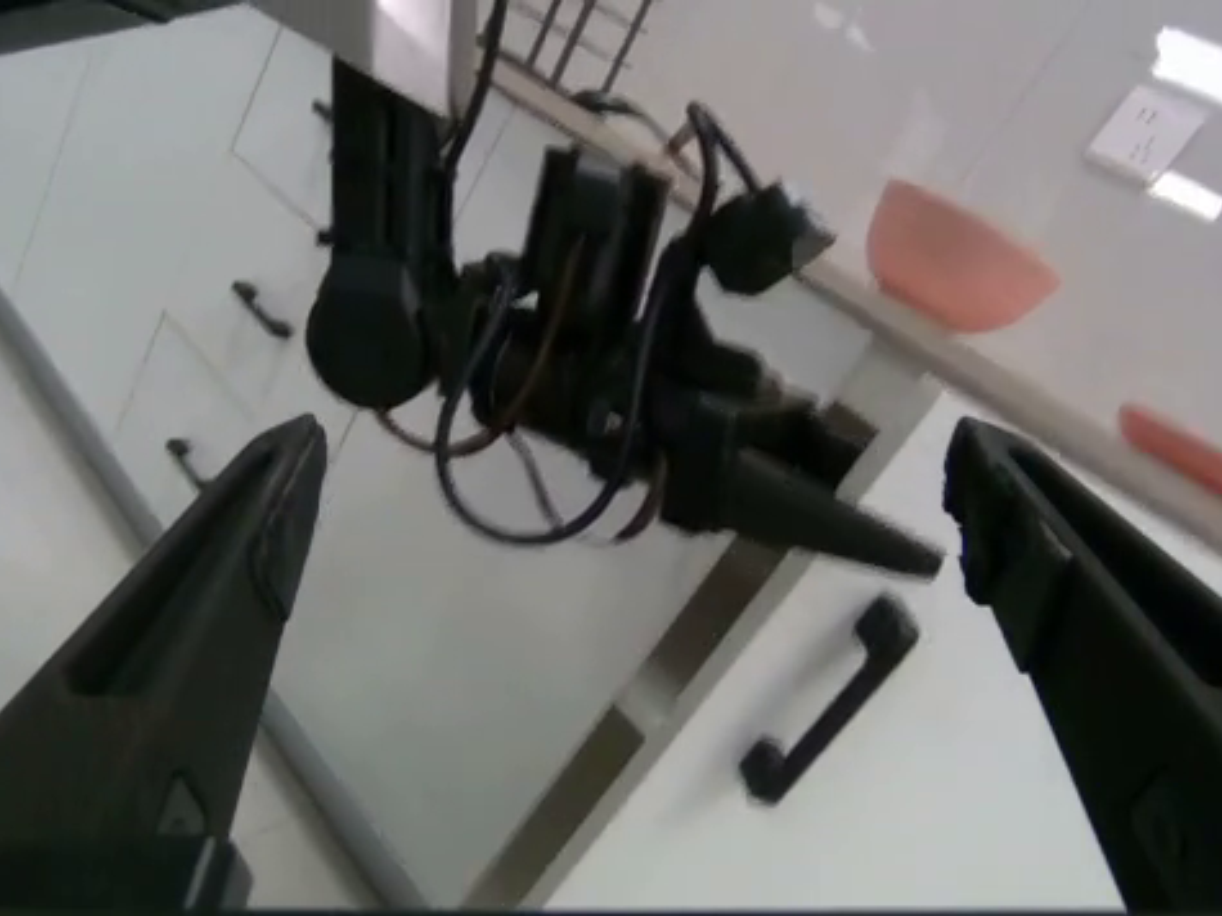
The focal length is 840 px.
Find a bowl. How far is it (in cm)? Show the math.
Location: (960, 253)
Edges: (873, 220), (1031, 313)
Size in pixels = sqrt((1031 - 873)^2 + (313 - 220)^2) = 183 px
True size ≈ 13.3 cm
Depth = focal length * true size / size in pixels = 840 * 13.3 / 183 = 61.0 cm
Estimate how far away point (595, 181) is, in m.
0.338
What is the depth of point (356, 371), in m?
0.363
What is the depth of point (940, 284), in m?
0.595
